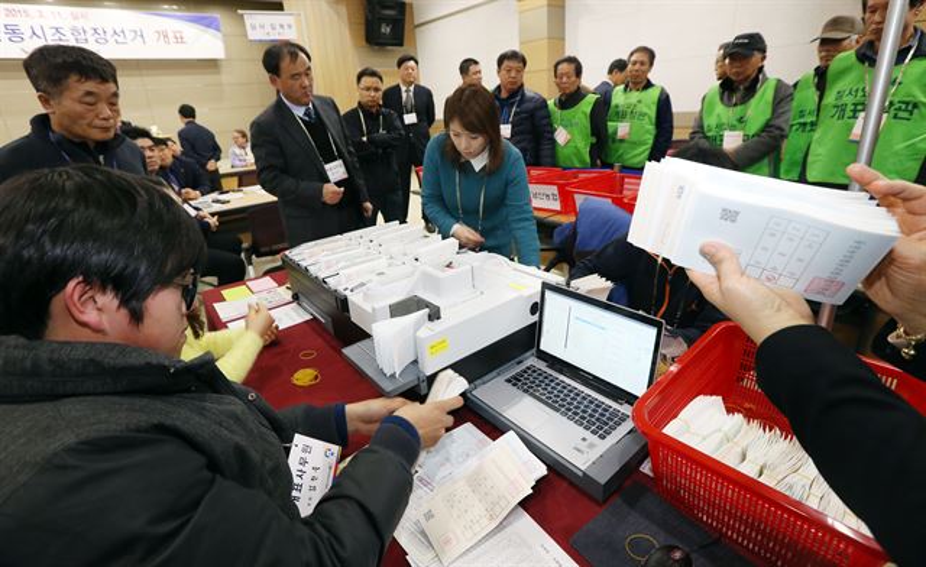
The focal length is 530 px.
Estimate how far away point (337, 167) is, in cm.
220.0
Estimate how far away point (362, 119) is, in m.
3.116
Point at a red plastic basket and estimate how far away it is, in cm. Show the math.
Position in the image: (560, 184)
Edge pixels: (531, 195), (612, 175)
Size in pixels = sqrt((612 - 531)^2 + (195 - 175)^2) = 83 px
Physical size ≈ 41.3 cm
Depth = focal length * physical size / size in pixels = 530 * 41.3 / 83 = 263.7 cm
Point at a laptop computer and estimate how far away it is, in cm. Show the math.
Position in the image: (575, 378)
Edge pixels: (524, 437), (634, 311)
Size in pixels = sqrt((634 - 524)^2 + (437 - 311)^2) = 167 px
Physical size ≈ 31.2 cm
Depth = focal length * physical size / size in pixels = 530 * 31.2 / 167 = 99.0 cm
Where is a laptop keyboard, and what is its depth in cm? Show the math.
Position in the image: (567, 401)
Edge pixels: (514, 373), (619, 425)
Size in pixels = sqrt((619 - 514)^2 + (425 - 373)^2) = 117 px
Physical size ≈ 22.1 cm
Depth = focal length * physical size / size in pixels = 530 * 22.1 / 117 = 100.1 cm
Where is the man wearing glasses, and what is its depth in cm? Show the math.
Position in the image: (376, 145)
Edge pixels: (363, 68), (388, 222)
Size in pixels = sqrt((388 - 363)^2 + (222 - 68)^2) = 156 px
Physical size ≈ 92.4 cm
Depth = focal length * physical size / size in pixels = 530 * 92.4 / 156 = 313.9 cm
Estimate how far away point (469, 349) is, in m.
1.054
